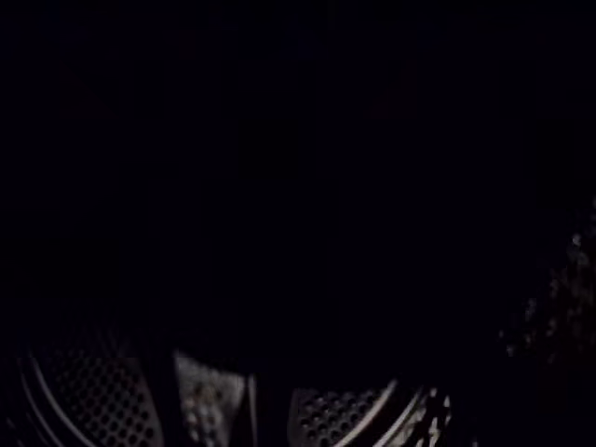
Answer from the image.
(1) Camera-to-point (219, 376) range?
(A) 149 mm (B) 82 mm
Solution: (A)
